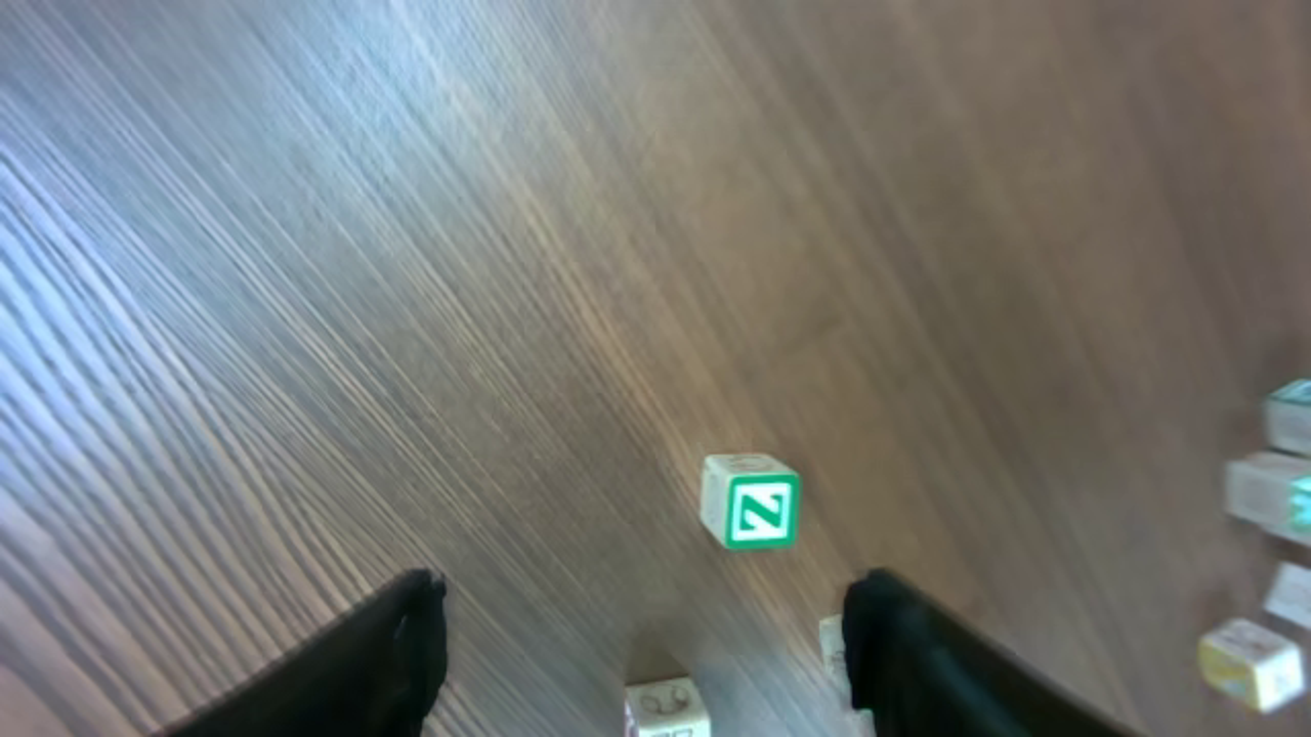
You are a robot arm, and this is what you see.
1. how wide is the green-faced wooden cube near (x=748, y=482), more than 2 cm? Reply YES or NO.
YES
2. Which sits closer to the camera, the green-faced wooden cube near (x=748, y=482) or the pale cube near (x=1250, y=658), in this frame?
I'd say the green-faced wooden cube.
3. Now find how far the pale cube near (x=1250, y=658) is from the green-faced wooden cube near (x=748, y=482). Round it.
32 cm
